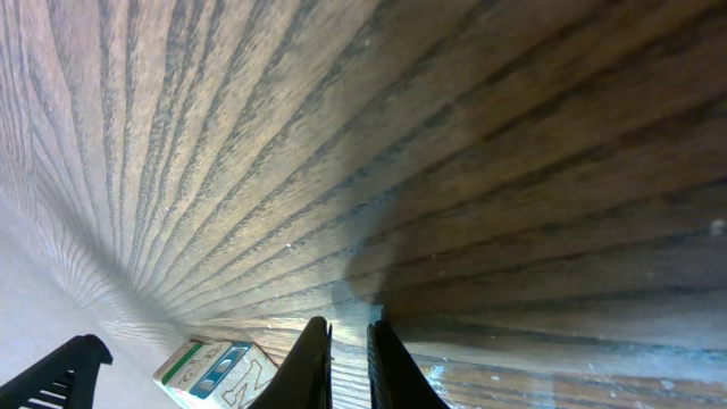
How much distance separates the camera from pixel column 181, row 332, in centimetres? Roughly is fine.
25 cm.

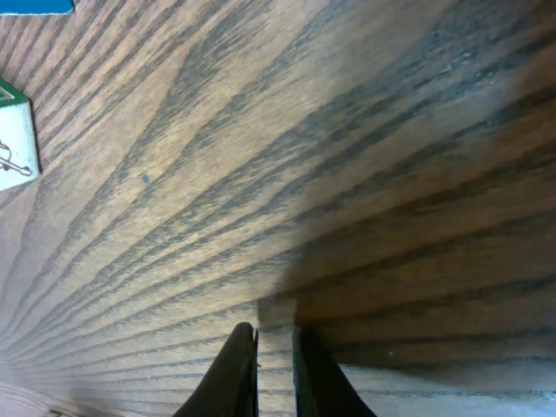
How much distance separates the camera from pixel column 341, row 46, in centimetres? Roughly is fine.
6 cm.

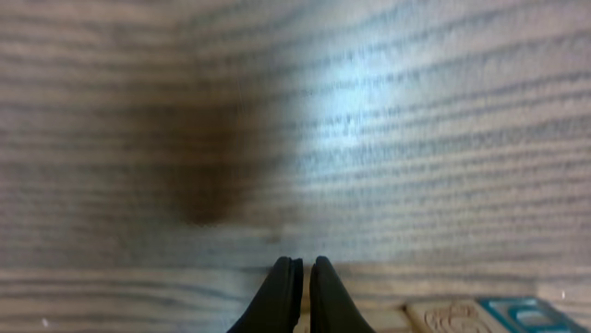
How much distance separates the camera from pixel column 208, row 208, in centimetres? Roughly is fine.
11 cm.

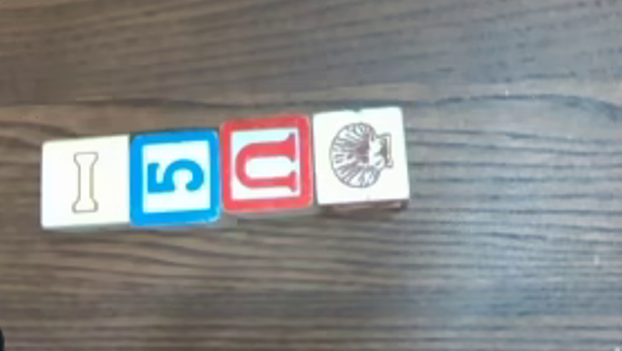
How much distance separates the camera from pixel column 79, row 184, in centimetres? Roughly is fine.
24 cm.

